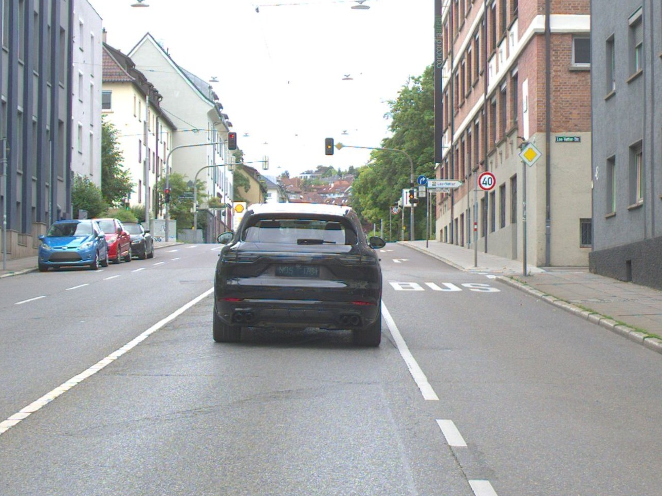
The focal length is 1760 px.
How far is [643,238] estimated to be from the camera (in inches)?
1440

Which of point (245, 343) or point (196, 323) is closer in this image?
point (245, 343)

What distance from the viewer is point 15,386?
15.6 meters

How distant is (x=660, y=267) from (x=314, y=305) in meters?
16.3

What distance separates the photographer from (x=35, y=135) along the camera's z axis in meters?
61.7

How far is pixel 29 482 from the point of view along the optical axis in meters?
9.96

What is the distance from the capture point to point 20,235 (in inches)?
2305

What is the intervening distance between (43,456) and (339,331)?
29.4 feet

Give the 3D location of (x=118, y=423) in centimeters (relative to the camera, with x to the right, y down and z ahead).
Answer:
(-154, 126, 1280)

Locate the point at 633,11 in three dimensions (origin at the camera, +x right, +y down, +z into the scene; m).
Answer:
(6.57, -5.10, 38.08)

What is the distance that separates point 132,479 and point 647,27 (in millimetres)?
28195

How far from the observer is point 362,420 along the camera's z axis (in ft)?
43.3

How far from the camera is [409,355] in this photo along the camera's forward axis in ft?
65.3

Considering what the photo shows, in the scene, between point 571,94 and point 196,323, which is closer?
point 196,323

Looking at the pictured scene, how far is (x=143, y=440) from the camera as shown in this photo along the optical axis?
38.8 feet

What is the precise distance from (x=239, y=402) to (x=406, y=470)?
387cm

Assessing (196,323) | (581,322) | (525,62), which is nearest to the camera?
(196,323)

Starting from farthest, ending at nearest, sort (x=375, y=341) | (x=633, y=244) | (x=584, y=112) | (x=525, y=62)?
(x=525, y=62)
(x=584, y=112)
(x=633, y=244)
(x=375, y=341)

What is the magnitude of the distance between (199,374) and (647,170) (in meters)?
21.4

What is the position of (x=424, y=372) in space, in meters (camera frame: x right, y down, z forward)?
(0.93, 1.23, 17.53)

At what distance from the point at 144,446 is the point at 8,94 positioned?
45.7 metres

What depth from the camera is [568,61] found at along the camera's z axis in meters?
53.0

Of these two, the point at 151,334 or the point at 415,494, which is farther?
the point at 151,334
